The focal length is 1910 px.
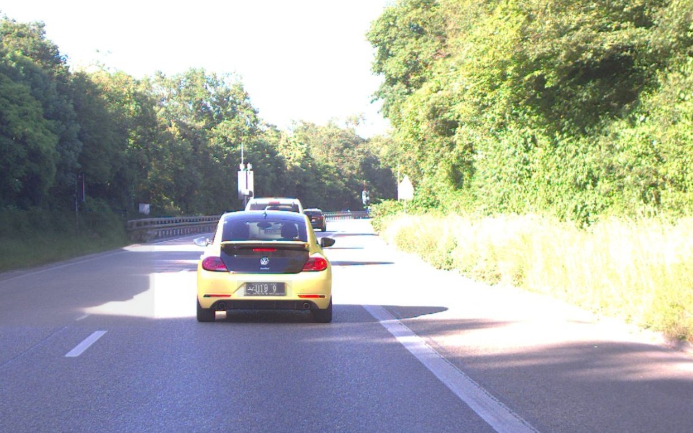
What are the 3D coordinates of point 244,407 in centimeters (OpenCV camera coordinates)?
(-76, 142, 1429)

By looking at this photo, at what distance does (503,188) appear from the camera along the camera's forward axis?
229 ft

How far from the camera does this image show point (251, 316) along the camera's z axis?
25587mm

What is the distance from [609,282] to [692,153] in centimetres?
1103

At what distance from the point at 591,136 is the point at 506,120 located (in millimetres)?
10332

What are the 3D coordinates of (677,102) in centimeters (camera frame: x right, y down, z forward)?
(688, -236, 4011)

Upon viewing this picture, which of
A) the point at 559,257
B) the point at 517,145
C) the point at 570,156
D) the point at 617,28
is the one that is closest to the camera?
the point at 559,257

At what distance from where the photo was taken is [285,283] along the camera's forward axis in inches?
931

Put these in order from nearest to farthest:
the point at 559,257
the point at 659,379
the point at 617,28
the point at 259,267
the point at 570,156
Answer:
the point at 659,379
the point at 259,267
the point at 559,257
the point at 617,28
the point at 570,156

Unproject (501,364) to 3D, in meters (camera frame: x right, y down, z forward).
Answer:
(1.50, 1.42, 18.56)

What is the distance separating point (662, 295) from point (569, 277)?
840 cm

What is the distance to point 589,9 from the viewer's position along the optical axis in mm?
39536

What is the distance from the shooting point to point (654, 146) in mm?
40124

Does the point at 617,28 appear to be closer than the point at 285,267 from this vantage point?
No

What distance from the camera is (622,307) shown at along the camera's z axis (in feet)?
87.0

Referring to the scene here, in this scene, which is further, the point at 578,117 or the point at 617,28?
the point at 578,117

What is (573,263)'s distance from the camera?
31.9 metres

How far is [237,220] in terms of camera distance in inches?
954

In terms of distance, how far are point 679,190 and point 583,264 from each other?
10810mm

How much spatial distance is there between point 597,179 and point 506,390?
1243 inches

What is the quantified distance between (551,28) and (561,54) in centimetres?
569

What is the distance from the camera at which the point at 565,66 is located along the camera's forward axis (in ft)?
141

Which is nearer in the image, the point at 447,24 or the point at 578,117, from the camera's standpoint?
the point at 578,117
